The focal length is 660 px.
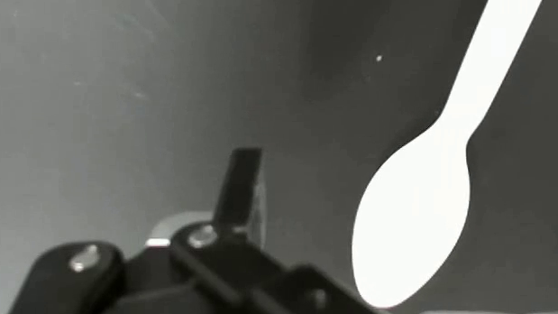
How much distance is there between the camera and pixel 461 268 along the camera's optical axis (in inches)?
8.35

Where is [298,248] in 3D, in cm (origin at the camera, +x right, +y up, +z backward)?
(0.6, -2.8, -20.8)

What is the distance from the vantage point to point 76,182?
19.8cm

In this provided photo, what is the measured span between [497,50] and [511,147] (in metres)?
0.03

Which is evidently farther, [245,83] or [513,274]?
[513,274]

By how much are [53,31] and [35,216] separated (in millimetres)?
57

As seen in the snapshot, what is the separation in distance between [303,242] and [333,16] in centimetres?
7.1

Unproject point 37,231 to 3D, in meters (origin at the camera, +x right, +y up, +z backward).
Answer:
(-0.071, -0.022, -0.204)

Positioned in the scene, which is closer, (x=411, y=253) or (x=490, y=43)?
(x=490, y=43)

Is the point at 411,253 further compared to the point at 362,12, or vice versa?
the point at 411,253

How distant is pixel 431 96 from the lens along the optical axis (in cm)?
18.9

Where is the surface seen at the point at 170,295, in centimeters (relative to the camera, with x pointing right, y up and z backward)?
(-1.8, -2.3, -11.6)

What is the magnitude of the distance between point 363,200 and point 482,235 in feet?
0.13

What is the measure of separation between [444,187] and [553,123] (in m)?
0.04

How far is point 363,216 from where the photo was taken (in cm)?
20.3

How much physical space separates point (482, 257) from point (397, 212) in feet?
0.11

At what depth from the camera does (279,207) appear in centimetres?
20.2

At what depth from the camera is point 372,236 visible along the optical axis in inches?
8.13

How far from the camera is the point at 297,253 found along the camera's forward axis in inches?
8.21

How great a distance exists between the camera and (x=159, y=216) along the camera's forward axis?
20.3cm

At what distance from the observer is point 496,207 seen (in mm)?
203
